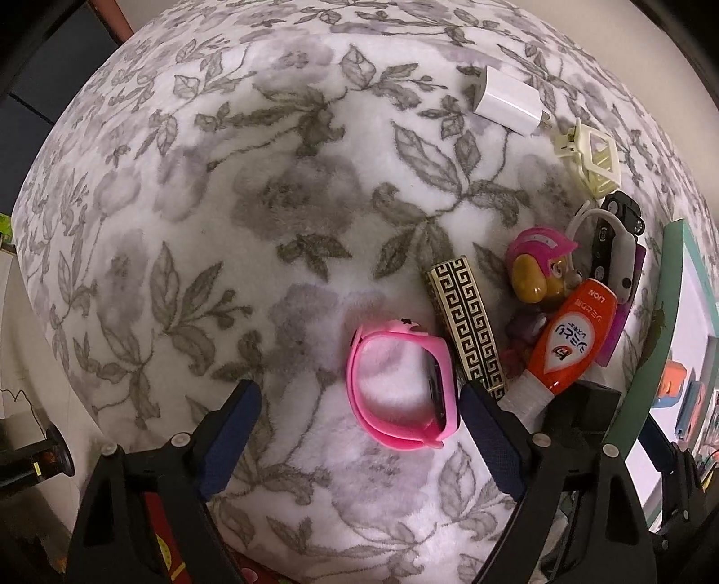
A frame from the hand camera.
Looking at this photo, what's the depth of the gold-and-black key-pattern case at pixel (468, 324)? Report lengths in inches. roughly 4.6 inches
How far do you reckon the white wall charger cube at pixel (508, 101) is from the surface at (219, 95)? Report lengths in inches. roughly 7.9 inches
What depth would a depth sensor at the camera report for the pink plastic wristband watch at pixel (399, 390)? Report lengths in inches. roughly 5.1 inches
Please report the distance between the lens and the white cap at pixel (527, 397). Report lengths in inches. roughly 3.8 inches
